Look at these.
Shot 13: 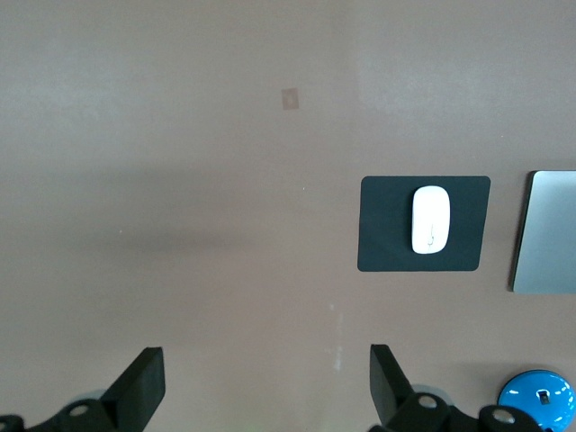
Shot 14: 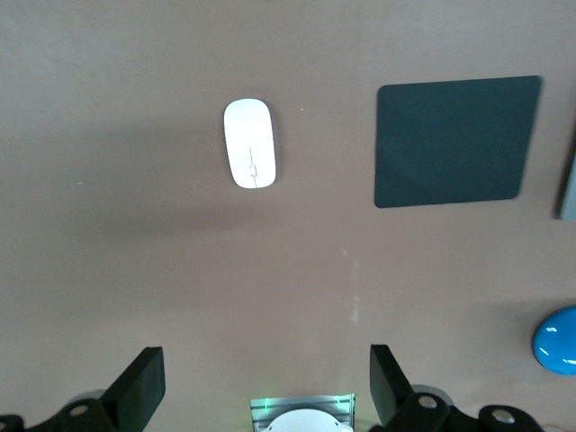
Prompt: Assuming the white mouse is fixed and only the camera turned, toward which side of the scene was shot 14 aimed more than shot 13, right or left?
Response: right

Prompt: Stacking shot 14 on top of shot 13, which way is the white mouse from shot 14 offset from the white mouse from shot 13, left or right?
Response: left

